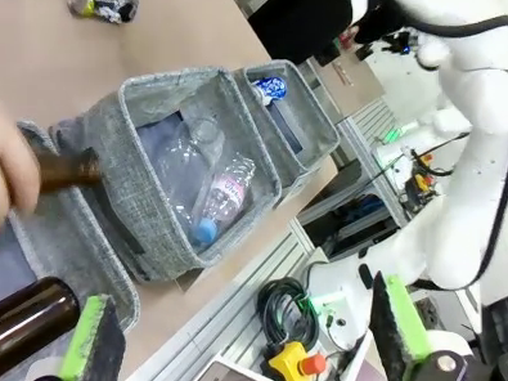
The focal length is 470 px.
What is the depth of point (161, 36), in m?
0.822
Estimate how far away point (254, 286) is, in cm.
90.8
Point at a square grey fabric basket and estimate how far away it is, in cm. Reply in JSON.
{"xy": [140, 225], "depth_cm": 48.2}
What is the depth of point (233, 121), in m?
0.719
